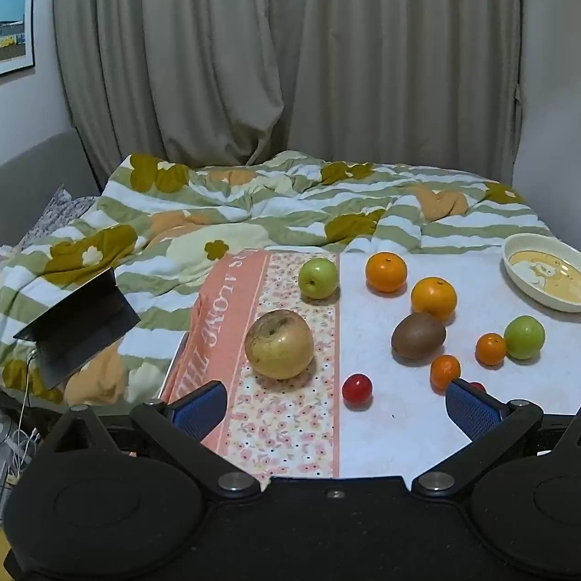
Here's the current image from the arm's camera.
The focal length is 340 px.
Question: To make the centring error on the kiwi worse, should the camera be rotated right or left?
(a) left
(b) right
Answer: a

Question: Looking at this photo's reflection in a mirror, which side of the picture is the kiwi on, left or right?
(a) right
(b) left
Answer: b

